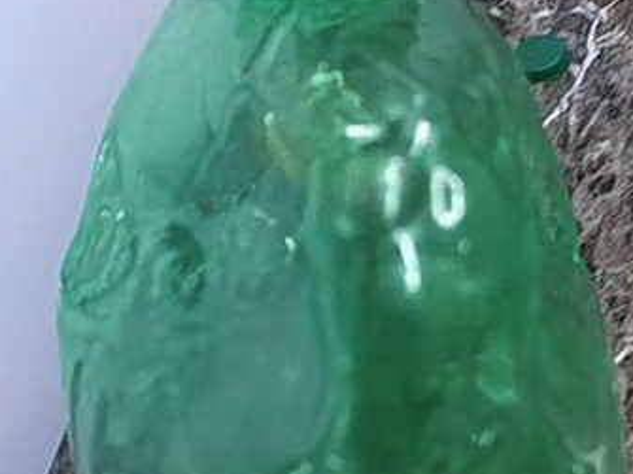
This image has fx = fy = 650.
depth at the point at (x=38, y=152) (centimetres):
55.7
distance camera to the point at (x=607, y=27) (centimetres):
41.2
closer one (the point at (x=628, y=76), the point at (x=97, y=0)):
point at (x=628, y=76)
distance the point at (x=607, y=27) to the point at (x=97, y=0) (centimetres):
45.6
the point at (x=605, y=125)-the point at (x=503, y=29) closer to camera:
point at (x=605, y=125)
